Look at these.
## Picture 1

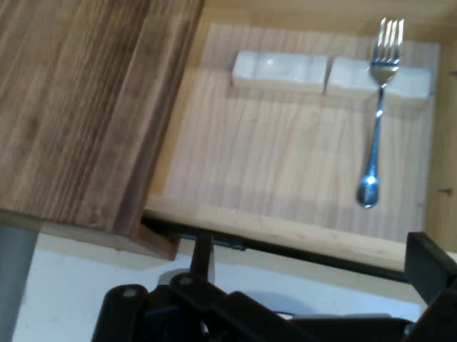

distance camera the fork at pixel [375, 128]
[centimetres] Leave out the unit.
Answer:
46.7
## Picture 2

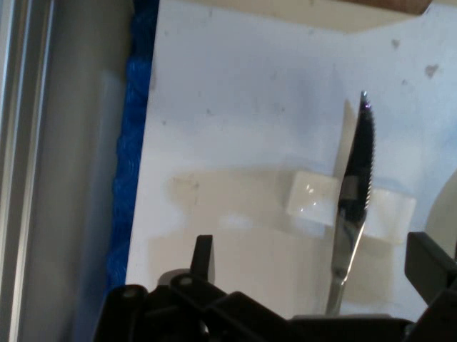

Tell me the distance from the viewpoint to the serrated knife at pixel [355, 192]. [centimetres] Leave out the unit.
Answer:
26.7
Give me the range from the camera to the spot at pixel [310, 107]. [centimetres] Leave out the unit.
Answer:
28.8
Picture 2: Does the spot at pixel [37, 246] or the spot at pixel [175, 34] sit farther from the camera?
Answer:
spot at pixel [37, 246]
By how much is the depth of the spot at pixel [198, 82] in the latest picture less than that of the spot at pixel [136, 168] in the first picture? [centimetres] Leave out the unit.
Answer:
6.7
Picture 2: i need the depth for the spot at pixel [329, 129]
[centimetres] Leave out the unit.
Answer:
28.6
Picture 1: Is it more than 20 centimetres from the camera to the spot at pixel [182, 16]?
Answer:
yes
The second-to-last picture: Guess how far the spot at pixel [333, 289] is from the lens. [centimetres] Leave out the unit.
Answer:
43.7
